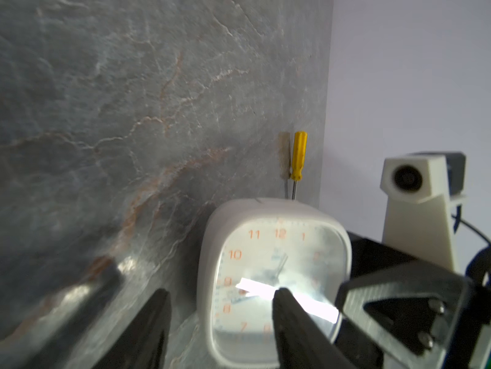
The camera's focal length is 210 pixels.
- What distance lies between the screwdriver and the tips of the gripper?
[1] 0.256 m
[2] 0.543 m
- [1]
